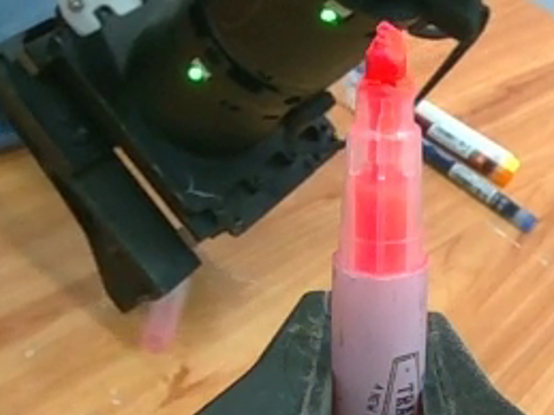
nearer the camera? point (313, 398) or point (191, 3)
Closer: point (313, 398)
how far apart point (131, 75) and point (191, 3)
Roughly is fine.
Estimated: 5 cm.
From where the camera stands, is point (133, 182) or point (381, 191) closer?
Looks like point (381, 191).
